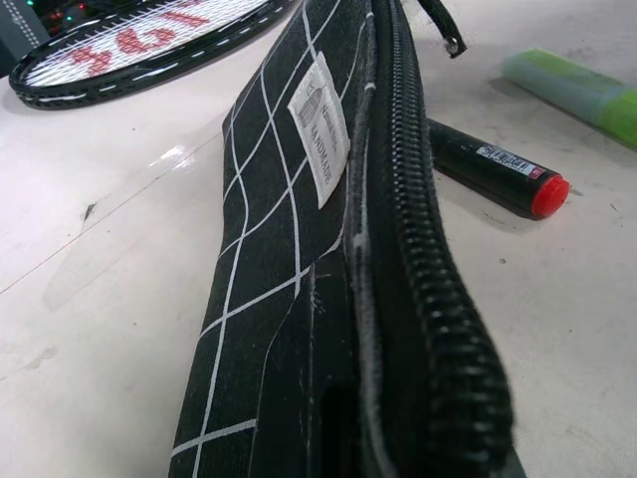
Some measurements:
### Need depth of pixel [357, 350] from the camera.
2.5 inches

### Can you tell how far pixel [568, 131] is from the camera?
8.1 inches

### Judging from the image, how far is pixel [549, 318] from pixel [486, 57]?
8.3 inches

